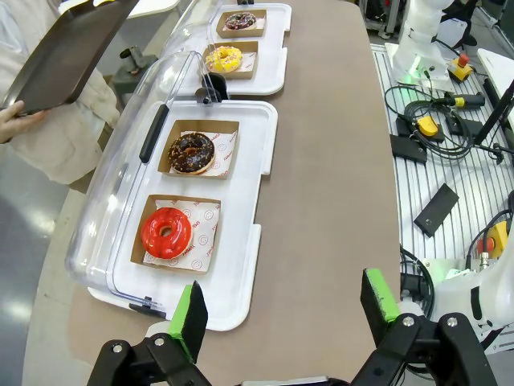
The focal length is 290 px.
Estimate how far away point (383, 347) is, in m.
0.07
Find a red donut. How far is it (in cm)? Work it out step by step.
Position in the image: (166, 219)
Edge pixels: (148, 252), (185, 215)
Size in the image = √((185 − 148)² + (252 − 215)²) = 52 px
True size ≈ 9.0 cm
Depth = focal length × true size ÷ size in the image = 290 × 9.0 ÷ 52 = 50.2 cm
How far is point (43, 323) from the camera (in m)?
1.25
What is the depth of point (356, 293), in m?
0.44
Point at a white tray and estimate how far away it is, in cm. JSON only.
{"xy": [227, 283], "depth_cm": 45.8}
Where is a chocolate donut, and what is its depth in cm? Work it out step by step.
Position in the image: (191, 152)
Edge pixels: (169, 153), (214, 153)
Size in the image = 214 − 169 = 45 px
True size ≈ 9.0 cm
Depth = focal length × true size ÷ size in the image = 290 × 9.0 ÷ 45 = 58.0 cm
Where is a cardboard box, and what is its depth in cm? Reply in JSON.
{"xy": [227, 34], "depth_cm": 74.7}
